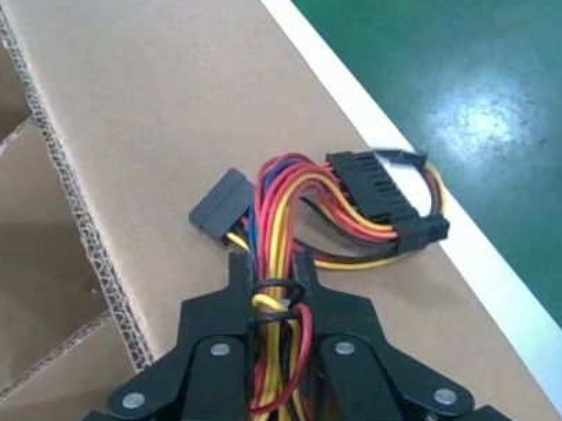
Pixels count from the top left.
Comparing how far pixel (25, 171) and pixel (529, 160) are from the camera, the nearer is pixel (25, 171).
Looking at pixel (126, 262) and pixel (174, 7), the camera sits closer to pixel (126, 262).
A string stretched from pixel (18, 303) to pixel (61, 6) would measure 13.9 cm.
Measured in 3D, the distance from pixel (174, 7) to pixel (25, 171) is 10.2 cm.
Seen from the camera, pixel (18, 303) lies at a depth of 27.9 cm.
